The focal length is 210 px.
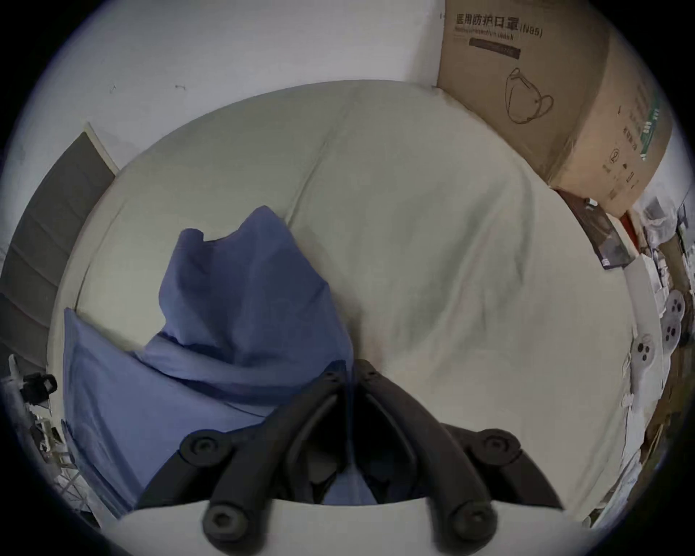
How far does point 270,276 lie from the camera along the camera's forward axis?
6.24 inches

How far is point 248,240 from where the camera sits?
0.170 meters

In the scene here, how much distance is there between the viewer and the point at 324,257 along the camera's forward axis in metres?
0.161

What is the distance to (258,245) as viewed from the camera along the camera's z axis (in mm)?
168

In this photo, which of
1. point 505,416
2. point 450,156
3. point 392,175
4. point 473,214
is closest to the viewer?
point 505,416

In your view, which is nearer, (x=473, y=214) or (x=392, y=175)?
(x=473, y=214)

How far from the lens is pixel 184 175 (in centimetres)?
25.3

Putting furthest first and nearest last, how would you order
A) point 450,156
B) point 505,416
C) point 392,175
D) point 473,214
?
1. point 450,156
2. point 392,175
3. point 473,214
4. point 505,416

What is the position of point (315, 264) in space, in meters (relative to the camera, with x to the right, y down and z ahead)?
(-0.025, -0.011, 0.160)

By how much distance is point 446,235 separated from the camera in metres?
0.165

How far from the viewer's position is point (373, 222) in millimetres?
174

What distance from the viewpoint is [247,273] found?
0.161 meters

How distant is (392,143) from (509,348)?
0.886 ft

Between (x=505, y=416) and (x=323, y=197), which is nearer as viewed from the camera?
(x=505, y=416)

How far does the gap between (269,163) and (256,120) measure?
0.225m

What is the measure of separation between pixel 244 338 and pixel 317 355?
5.9 centimetres

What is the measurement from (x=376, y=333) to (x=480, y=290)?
91 millimetres

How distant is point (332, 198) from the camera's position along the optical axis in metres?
0.189

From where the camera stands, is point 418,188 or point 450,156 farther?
point 450,156

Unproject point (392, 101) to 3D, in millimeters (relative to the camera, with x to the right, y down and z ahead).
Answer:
(99, -388, 334)

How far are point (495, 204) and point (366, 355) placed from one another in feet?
0.695

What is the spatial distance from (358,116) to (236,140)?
0.731ft

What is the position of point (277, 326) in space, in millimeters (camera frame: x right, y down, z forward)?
(-52, 35, 144)
